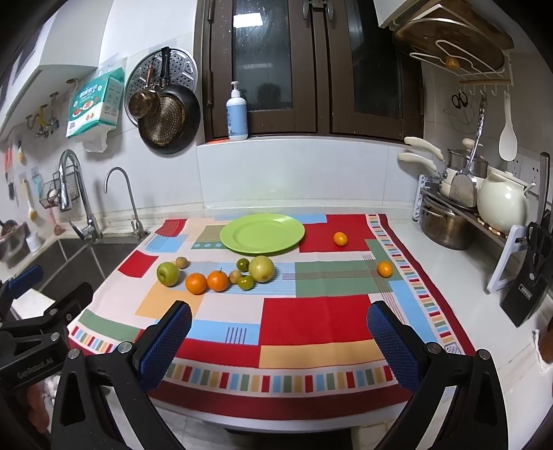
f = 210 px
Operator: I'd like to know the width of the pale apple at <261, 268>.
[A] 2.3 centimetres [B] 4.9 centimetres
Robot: [B] 4.9 centimetres
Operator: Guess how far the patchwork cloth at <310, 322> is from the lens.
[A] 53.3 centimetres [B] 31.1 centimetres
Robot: [B] 31.1 centimetres
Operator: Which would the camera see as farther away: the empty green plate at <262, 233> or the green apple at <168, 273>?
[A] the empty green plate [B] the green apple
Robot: [A] the empty green plate
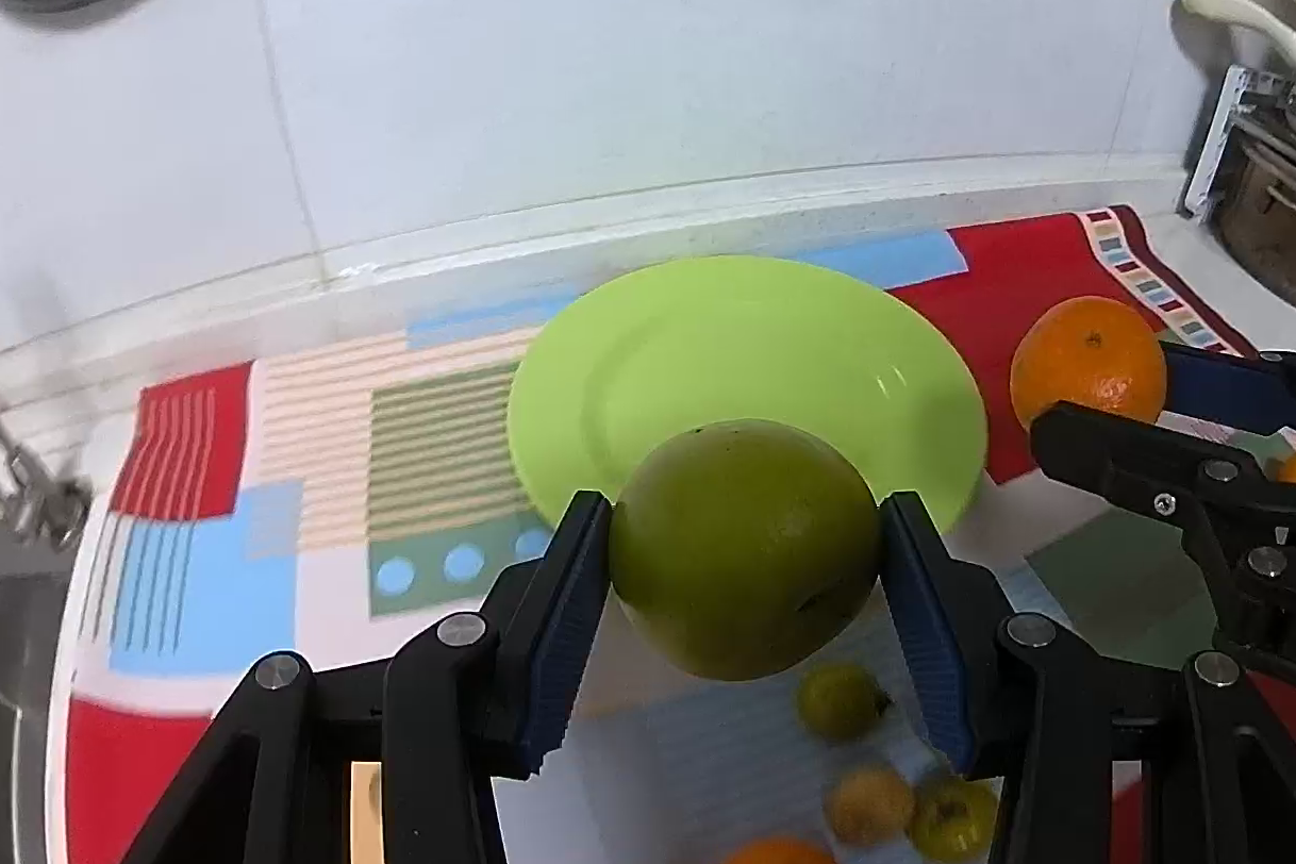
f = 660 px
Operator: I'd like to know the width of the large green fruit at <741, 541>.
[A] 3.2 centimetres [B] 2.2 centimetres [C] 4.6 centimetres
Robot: [C] 4.6 centimetres
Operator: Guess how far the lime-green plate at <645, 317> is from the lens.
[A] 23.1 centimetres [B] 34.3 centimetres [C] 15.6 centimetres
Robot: [B] 34.3 centimetres
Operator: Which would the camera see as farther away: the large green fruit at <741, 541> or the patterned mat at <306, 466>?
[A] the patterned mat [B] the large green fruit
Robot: [A] the patterned mat
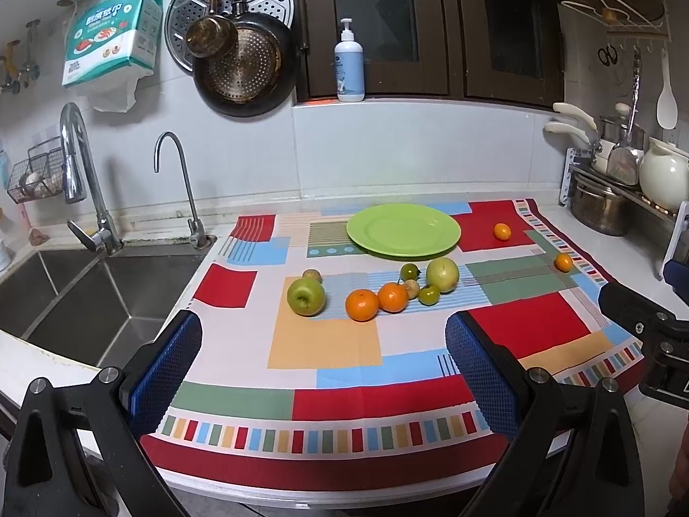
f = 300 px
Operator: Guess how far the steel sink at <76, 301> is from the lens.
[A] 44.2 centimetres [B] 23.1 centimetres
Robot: [A] 44.2 centimetres
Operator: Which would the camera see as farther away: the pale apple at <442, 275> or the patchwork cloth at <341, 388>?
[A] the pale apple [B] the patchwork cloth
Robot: [A] the pale apple
